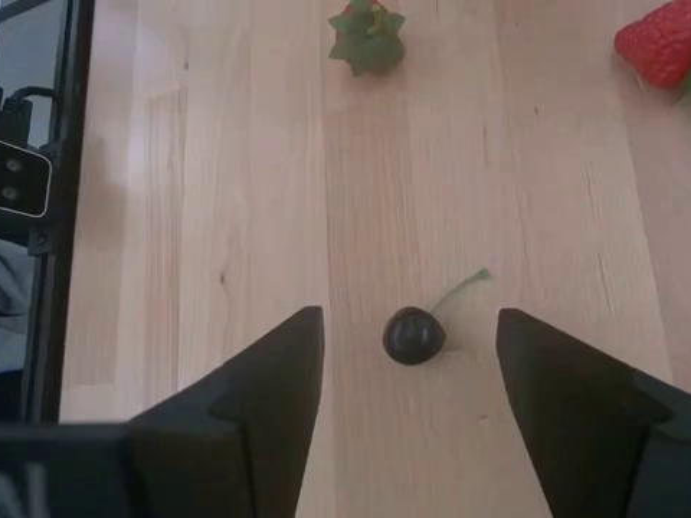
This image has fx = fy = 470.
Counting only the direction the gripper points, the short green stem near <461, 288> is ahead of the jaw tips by 9.5 centimetres.
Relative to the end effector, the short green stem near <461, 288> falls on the right.
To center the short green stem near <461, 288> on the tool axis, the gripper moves 3.0 centimetres right and 3.0 centimetres down.
